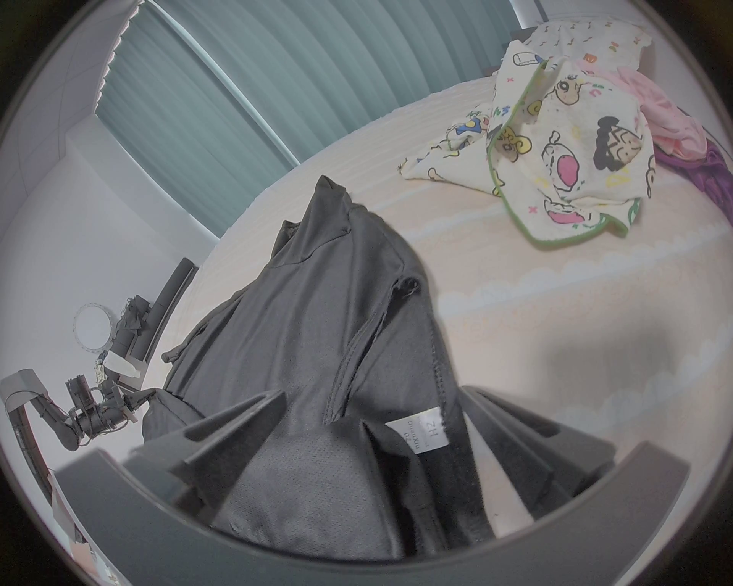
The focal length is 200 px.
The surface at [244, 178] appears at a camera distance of 147.0 centimeters.
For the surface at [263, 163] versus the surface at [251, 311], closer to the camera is the surface at [251, 311].
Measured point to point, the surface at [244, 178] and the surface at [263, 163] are 28.1 centimeters apart.
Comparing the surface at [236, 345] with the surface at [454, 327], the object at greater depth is the surface at [236, 345].
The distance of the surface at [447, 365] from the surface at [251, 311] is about 23.9 centimeters.
